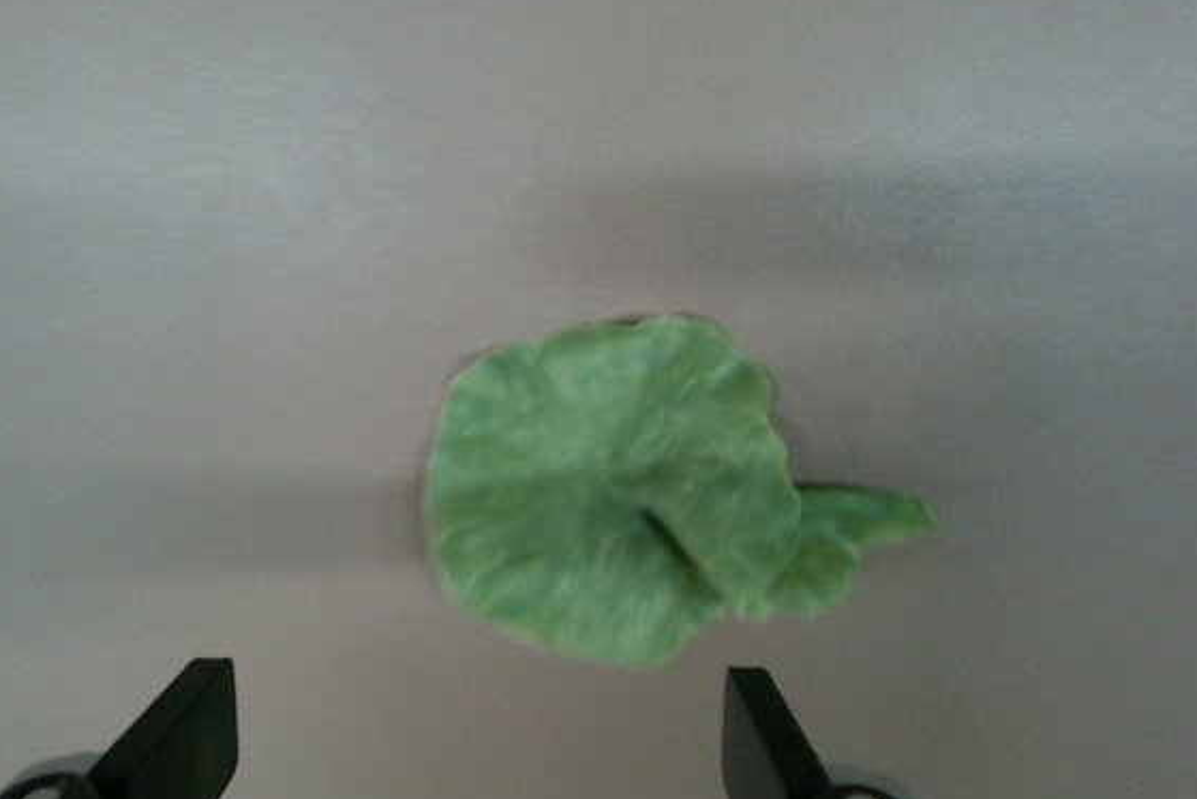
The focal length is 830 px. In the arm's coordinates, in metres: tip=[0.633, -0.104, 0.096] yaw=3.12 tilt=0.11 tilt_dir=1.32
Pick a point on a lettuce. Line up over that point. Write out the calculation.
Lettuce: at (602, 491)
Going straight down, the gripper lands at: (508, 530)
Gap right in the picture ≈ 0.030 m
Gap up in the picture ≈ 0.013 m
Picture right, in the arm's axes = (cos(yaw), sin(yaw)) = (cos(3.12), sin(3.12)) = (-1.000, 0.022)
Picture up, in the arm's axes = (-sin(yaw), cos(yaw)) = (-0.022, -1.000)
Move = gap right × picture right + gap up × picture up = 0.030 × (-1.000, 0.022) + 0.013 × (-0.022, -1.000) = (-0.030, -0.012) m
Target = tip + move = (0.633, -0.104) + (-0.030, -0.012) = (0.603, -0.116) m
Length of the move = √((-0.030)² + (-0.012)²) = 0.032 m
Lined up before moving (within 0.02 m)? 0.032 ≥ 0.02, so no
